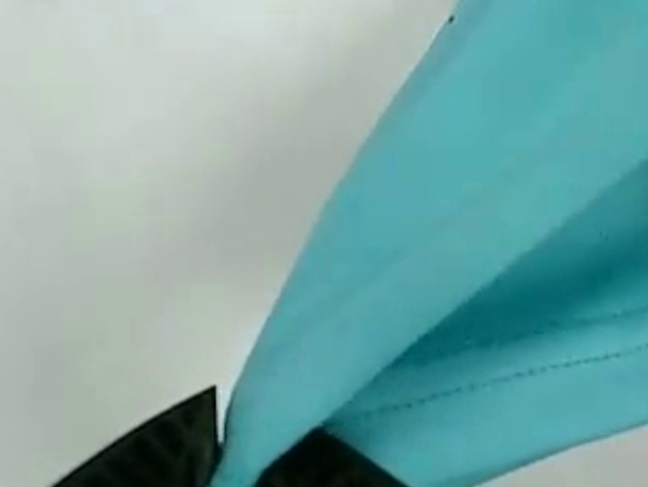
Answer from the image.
the spot at pixel [258, 219] depth from viewpoint: 31.0 centimeters
viewer distance to the spot at pixel [68, 68]: 33.5 centimeters
the spot at pixel [19, 26] depth value: 34.2 centimeters
